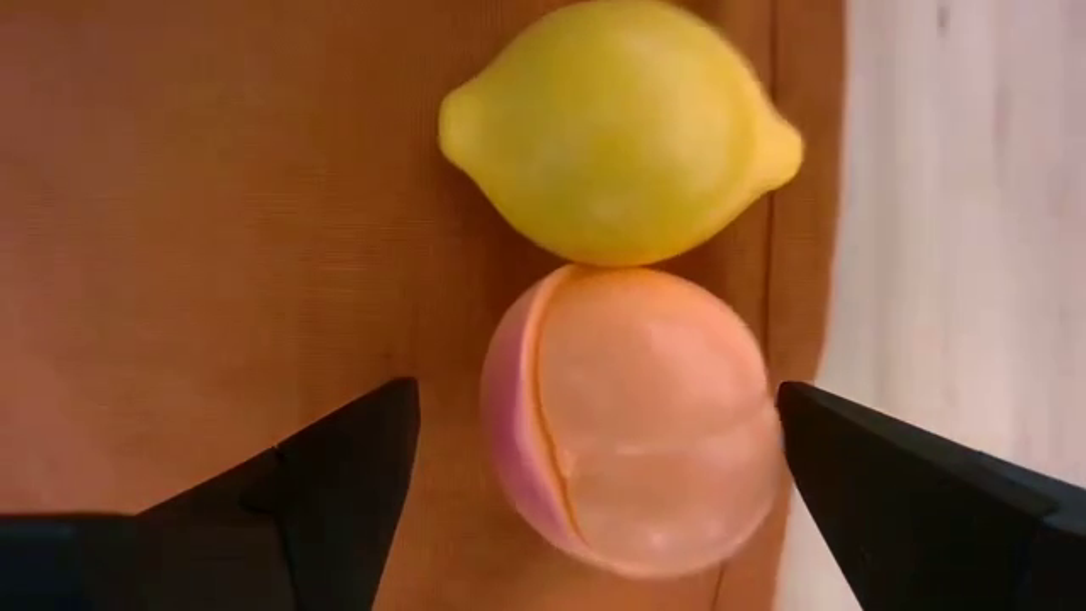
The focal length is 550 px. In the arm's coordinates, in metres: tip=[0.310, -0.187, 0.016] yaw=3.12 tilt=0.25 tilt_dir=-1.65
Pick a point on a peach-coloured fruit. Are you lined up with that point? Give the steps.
Peach-coloured fruit: at (637, 416)
Where the gripper would land: (590, 404)
Error right in the picture ≈ 0.006 m
Error up in the picture ≈ 0.004 m
Picture right, in the arm's axes = (cos(yaw), sin(yaw)) = (cos(3.12), sin(3.12)) = (-1.000, 0.022)
Picture up, in the arm's axes = (-sin(yaw), cos(yaw)) = (-0.022, -1.000)
Move = error right × picture right + error up × picture up = 0.006 × (-1.000, 0.022) + 0.004 × (-0.022, -1.000) = (-0.006, -0.004) m
Target = tip + move = (0.310, -0.187) + (-0.006, -0.004) = (0.304, -0.191) m
Length of the move = √((-0.006)² + (-0.004)²) = 0.007 m
Lined up (within 0.02 m)? 0.007 < 0.02, so yes
